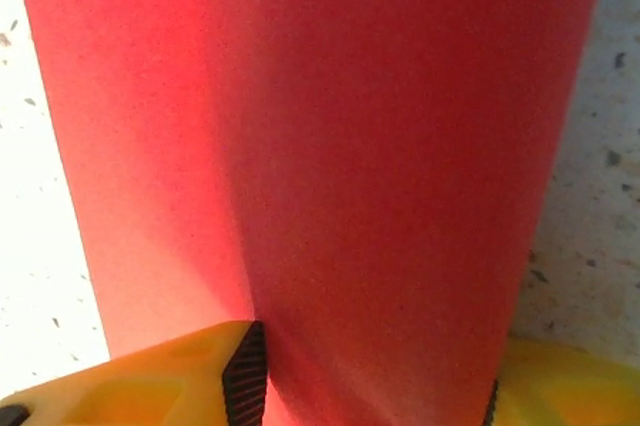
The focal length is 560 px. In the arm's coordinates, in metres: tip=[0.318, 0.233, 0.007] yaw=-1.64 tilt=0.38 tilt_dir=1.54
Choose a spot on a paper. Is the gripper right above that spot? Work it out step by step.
Paper: pixel (320, 77)
Going straight down, the gripper lands at: (358, 346)
Offset right in the picture ≈ -0.003 m
Offset up in the picture ≈ 0.049 m
Picture right, in the arm's axes = (cos(yaw), sin(yaw)) = (cos(-1.64), sin(-1.64)) = (-0.069, -0.998)
Picture up, in the arm's axes = (-sin(yaw), cos(yaw)) = (0.998, -0.069)
Move = offset right × picture right + offset up × picture up = -0.003 × (-0.069, -0.998) + 0.049 × (0.998, -0.069) = (0.049, 0.000) m
New position = tip + move = (0.318, 0.233) + (0.049, 0.000) = (0.367, 0.233) m
Distance to move = √(0.049² + 0.000²) = 0.049 m
Lined up (within 0.02 m)? 0.049 ≥ 0.02, so no
